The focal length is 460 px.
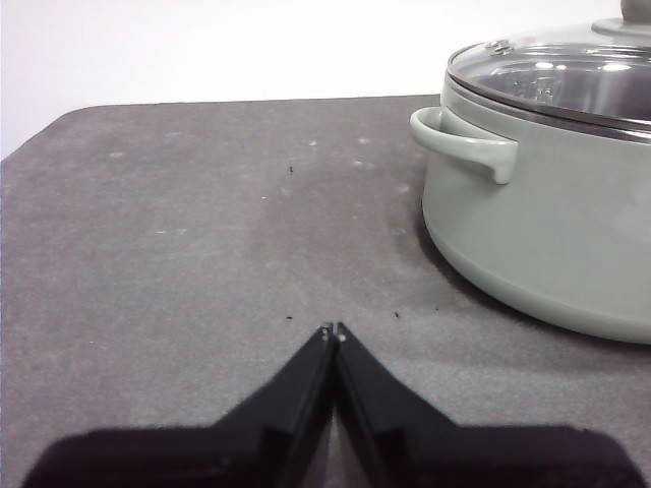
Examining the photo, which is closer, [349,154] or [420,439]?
[420,439]

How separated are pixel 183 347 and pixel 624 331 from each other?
10.11 inches

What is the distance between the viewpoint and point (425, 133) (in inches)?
10.53

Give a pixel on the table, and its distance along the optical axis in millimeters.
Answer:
[182,253], 376 millimeters

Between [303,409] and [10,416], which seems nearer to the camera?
[303,409]

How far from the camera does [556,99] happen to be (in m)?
0.370

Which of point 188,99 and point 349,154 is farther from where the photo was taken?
point 188,99

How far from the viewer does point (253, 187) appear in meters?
0.481

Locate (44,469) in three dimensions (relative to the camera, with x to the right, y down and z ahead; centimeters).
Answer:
(-3.3, 2.5, 5.2)

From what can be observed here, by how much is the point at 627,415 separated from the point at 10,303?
39.1 centimetres

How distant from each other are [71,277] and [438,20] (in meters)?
0.635

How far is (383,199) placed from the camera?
0.453m

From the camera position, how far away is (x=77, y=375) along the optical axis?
10.58 inches

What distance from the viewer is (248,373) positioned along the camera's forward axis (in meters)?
0.270

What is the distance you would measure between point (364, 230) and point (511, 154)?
0.175 meters

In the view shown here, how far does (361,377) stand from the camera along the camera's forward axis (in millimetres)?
96

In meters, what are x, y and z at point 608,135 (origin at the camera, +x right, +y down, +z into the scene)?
(0.129, -0.051, 0.217)

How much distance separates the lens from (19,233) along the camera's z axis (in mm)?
405
